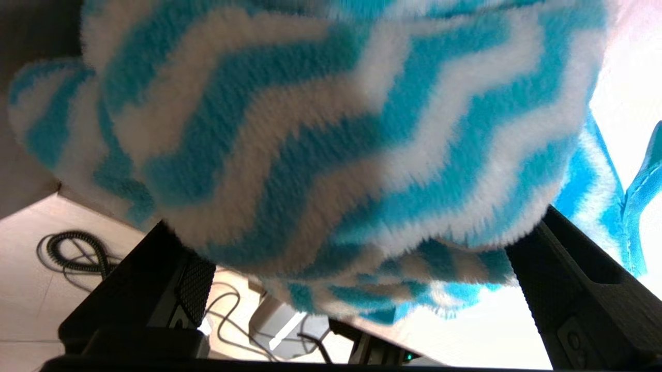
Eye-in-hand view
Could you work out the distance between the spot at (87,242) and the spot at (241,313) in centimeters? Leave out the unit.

52.4

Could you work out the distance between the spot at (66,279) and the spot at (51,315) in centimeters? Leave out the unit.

17.3

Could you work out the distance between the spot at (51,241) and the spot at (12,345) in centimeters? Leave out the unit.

47.6

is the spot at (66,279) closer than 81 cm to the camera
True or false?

False

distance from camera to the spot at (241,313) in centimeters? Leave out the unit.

112.6

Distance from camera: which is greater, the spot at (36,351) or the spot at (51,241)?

spot at (36,351)

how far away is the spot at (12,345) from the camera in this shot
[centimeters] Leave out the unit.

114.3

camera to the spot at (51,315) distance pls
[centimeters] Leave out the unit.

110.4

